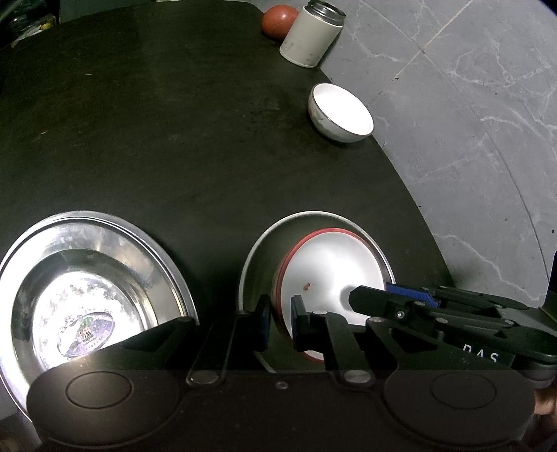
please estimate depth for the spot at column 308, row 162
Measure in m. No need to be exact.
Maybe 0.26 m.
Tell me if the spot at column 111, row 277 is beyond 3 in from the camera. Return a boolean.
true
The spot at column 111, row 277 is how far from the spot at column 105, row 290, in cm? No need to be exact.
Best guess: 1 cm.
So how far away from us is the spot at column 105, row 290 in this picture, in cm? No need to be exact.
The camera is 14 cm from the spot at column 105, row 290.
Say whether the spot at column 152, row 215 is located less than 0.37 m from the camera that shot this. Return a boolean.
true
